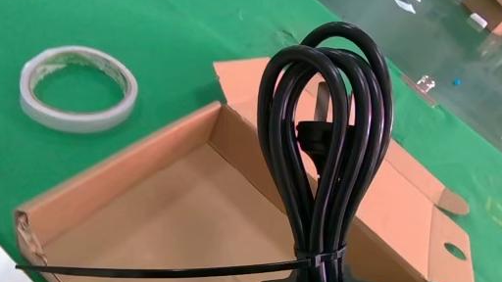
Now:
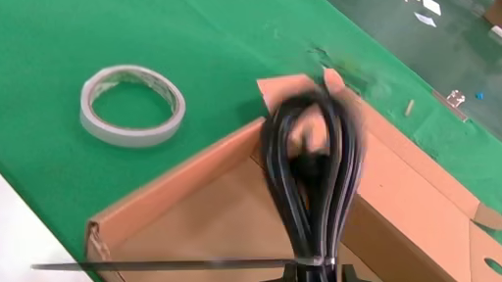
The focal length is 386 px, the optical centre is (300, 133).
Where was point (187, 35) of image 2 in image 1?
[144, 16]
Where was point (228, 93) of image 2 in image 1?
[186, 76]
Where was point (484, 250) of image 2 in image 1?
[445, 234]
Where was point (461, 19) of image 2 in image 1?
[440, 5]
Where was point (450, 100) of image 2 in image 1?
[420, 85]
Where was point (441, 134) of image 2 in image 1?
[409, 119]
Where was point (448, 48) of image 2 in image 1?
[427, 35]
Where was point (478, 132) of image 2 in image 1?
[447, 118]
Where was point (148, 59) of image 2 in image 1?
[99, 40]
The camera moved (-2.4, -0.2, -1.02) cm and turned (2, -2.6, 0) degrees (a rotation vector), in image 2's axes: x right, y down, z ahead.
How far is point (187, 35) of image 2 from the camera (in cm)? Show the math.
Match in image 1: (144, 16)
Lens distortion: small
Without the rotation = (144, 16) rotated by (-2, 2.6, 0) degrees = (165, 32)
Shift in x = 165 - 187 = -22 px
Pixels from centre = 165 - 300 = -135 px
Depth = (focal length · move right - pixels from centre · move ahead) / shift = (386 · (-2.4) - (-135) · (-1.02)) / (-22) = (-926.4 - 137.7) / (-22) = -1064.1 / (-22) = 48.4 cm
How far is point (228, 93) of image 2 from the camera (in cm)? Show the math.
Match in image 1: (186, 76)
Lens distortion: small
Without the rotation = (186, 76) rotated by (-2, 2.6, 0) degrees = (205, 90)
Shift in x = 205 - 228 = -23 px
Pixels from centre = 205 - 300 = -95 px
Depth = (focal length · move right - pixels from centre · move ahead) / shift = (386 · (-2.4) - (-95) · (-1.02)) / (-23) = (-926.4 - 96.9) / (-23) = -1023.3 / (-23) = 44.5 cm
